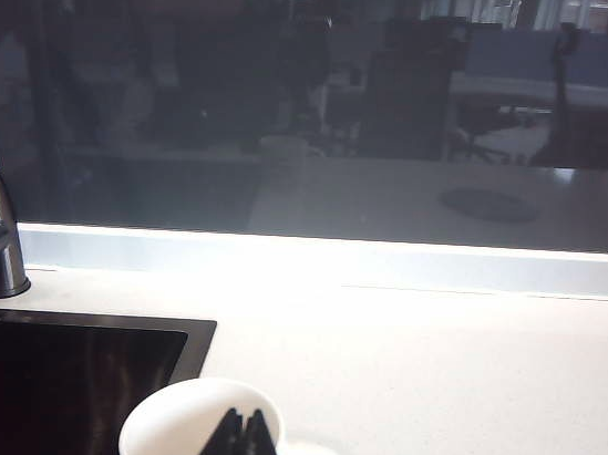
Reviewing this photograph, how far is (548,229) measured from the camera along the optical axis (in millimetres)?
620

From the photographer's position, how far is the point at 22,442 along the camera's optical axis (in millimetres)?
373

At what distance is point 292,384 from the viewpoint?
44.6cm

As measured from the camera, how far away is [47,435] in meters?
0.380

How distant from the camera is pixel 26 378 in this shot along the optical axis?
44.1cm

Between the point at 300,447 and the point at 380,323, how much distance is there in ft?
0.951

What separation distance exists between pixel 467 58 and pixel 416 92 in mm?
62

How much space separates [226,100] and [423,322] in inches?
13.05

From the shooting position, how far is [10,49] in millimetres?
547

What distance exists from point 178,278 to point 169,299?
0.051m

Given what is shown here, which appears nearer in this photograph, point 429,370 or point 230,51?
point 429,370

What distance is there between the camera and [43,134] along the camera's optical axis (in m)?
0.582

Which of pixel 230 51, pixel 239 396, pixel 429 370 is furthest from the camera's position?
pixel 230 51

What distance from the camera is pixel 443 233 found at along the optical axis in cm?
62.2

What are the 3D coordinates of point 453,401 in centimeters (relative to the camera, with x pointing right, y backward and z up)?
(13.0, -44.0, -15.1)

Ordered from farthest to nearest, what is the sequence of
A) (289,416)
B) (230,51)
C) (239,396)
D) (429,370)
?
(230,51) > (429,370) > (289,416) > (239,396)

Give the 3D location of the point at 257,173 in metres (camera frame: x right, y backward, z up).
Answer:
(-0.055, -0.596, 0.064)

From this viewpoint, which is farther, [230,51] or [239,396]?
[230,51]

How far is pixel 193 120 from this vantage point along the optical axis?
575 mm

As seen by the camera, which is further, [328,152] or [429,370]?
[328,152]

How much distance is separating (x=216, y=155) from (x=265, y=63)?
0.118m

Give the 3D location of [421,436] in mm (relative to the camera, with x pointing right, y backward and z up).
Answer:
(92, -397, -165)

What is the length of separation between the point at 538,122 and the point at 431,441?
1.230 ft
